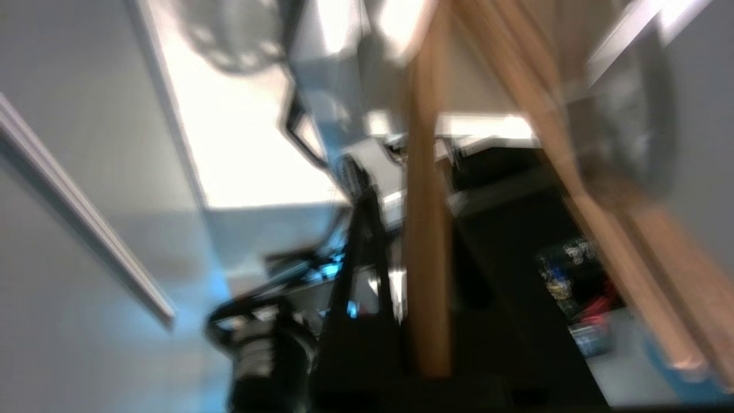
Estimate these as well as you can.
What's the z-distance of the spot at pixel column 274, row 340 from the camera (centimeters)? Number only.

41.4

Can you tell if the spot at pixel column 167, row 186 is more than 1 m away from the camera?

No.

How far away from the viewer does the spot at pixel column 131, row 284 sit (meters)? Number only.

0.480

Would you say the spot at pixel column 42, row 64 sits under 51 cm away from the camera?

Yes.

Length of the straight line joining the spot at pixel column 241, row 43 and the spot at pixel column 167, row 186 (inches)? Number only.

11.8

